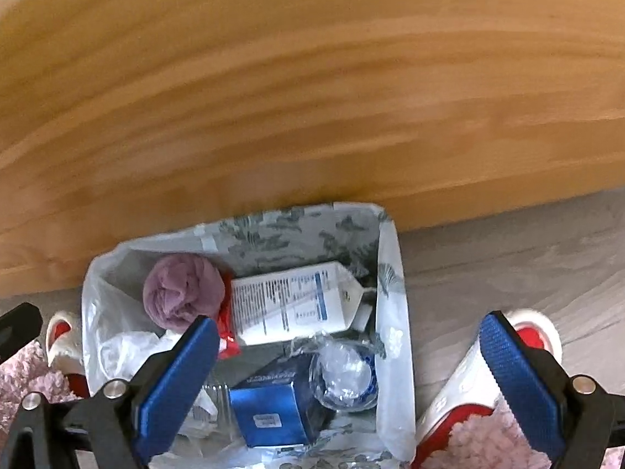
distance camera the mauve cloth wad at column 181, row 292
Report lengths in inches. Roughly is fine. 10 in
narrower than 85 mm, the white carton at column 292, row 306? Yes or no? yes
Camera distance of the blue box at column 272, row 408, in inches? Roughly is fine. 9 in
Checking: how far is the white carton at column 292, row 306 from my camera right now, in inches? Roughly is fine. 12 in
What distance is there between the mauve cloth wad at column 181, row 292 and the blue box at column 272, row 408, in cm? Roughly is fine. 12 cm
